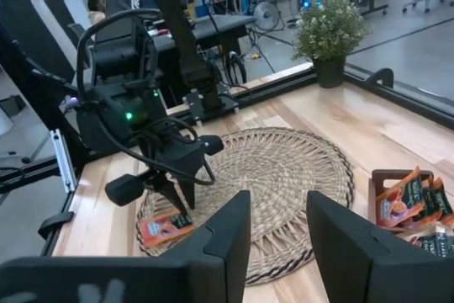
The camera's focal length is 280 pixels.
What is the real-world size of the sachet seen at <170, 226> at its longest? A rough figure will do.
8 cm
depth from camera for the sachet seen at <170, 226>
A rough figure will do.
43 cm
